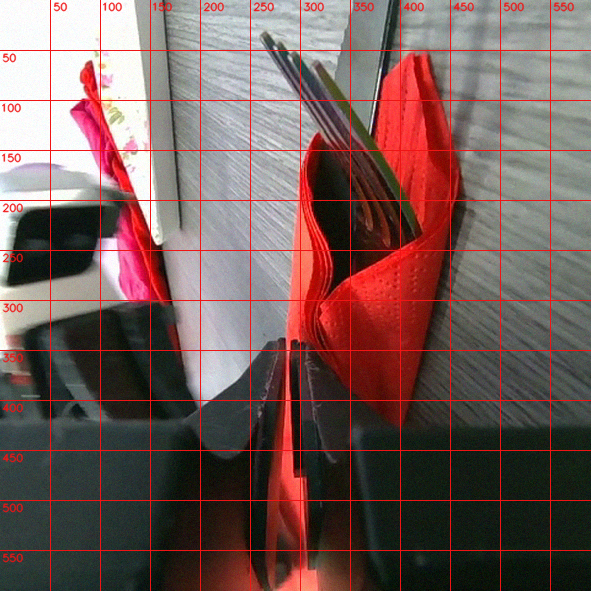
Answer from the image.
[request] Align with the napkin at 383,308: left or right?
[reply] right
